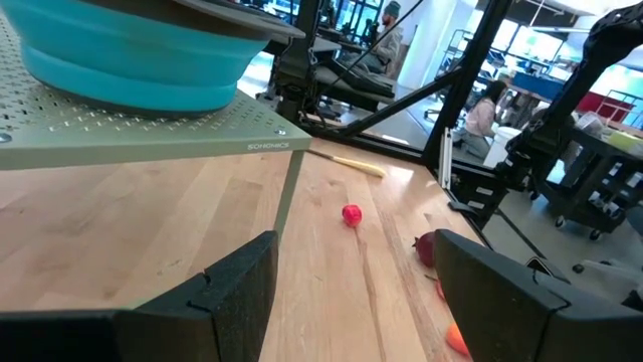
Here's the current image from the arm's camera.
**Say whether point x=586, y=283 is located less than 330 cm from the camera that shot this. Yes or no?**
Yes.

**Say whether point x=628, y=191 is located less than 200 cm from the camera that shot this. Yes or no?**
No.

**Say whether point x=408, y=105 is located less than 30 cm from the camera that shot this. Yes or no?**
No.

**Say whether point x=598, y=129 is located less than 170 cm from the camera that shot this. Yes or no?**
No.

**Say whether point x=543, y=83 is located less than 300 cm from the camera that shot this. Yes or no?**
No.

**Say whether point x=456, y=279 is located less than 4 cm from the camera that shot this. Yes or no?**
No.

